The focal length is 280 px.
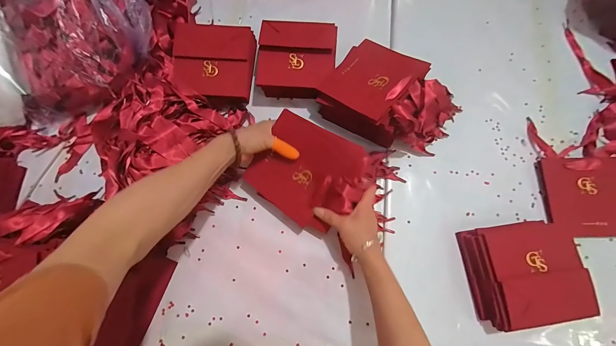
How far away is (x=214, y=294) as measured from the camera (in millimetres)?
466

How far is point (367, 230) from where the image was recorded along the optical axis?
414 mm

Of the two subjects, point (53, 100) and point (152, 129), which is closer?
point (152, 129)

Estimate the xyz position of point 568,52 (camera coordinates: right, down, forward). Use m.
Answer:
(0.549, -0.254, 0.580)

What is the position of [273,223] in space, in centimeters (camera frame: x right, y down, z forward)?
(-6.2, 9.0, 49.3)

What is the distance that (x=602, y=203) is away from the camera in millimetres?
486

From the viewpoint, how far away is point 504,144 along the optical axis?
0.529 m

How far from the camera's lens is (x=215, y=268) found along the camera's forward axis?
478 millimetres

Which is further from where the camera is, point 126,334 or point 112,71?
point 112,71

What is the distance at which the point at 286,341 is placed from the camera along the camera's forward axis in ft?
1.459

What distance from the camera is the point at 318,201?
1.453 feet

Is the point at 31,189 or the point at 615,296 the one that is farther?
the point at 31,189

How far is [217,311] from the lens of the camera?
0.458 metres

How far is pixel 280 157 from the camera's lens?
45.3cm

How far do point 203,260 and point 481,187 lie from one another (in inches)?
20.43

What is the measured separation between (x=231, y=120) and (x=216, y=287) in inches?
11.77

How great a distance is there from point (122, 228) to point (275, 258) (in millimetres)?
255

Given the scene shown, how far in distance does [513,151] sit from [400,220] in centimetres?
25.9

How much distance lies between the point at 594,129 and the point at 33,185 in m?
1.073

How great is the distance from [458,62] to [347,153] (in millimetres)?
374

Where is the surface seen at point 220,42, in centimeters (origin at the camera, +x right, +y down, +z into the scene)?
(-16.3, -24.5, 51.6)
